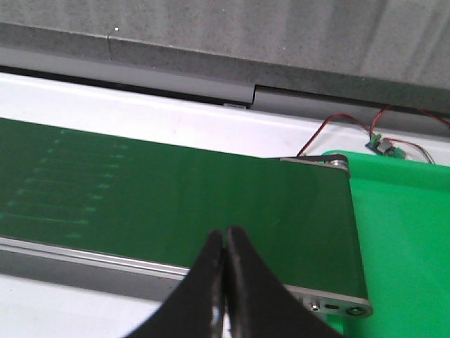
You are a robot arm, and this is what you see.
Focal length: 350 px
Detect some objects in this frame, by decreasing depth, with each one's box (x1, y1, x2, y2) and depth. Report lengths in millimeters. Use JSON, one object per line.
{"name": "bright green mat", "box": [339, 151, 450, 338], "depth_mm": 445}
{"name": "dark green conveyor belt", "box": [0, 119, 367, 299], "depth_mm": 341}

